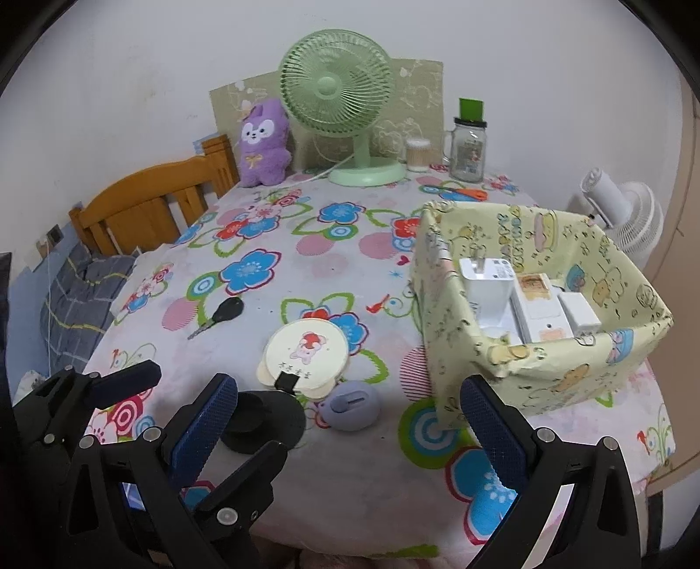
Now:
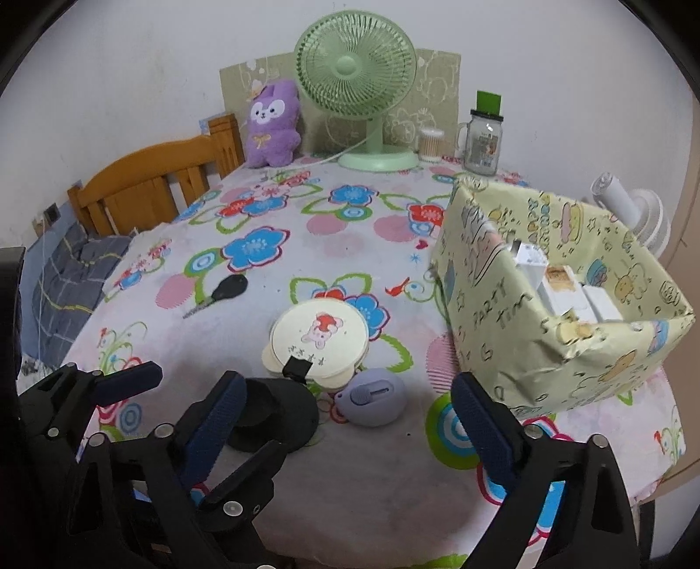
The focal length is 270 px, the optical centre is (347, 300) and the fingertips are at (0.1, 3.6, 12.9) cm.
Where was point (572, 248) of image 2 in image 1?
[548, 256]
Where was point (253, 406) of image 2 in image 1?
[248, 414]
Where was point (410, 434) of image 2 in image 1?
[384, 437]
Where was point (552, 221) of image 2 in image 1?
[525, 232]
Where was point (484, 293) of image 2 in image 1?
[440, 315]
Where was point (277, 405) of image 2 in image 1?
[268, 413]
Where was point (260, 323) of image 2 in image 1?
[255, 342]
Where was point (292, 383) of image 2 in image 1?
[282, 395]
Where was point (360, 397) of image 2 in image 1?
[339, 406]
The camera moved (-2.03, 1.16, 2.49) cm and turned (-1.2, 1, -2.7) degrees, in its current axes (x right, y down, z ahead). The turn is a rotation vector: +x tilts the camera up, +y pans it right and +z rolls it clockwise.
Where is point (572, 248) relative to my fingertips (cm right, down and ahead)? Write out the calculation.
Same point in image 1: (548, 256)
Lens distortion: too large to triangulate
Depth by eye ~ 19.6 cm
Right of the camera ~ 22.5 cm
Down from the camera ~ -5.1 cm
Offset = (right, down, depth) - fingertips = (22.5, -5.1, 19.6) - (0.1, 3.6, 12.9) = (22.4, -8.7, 6.7) cm
Between the fingers? no
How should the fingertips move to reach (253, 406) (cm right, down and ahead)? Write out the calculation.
Same point in image 1: (248, 414)
Lens distortion: too large to triangulate
Depth by eye ~ 15.1 cm
Right of the camera ~ -5.8 cm
Down from the camera ~ 6.6 cm
Offset = (right, down, depth) - fingertips = (-5.8, 6.6, 15.1) - (0.1, 3.6, 12.9) = (-5.9, 3.0, 2.2) cm
Between the fingers? no
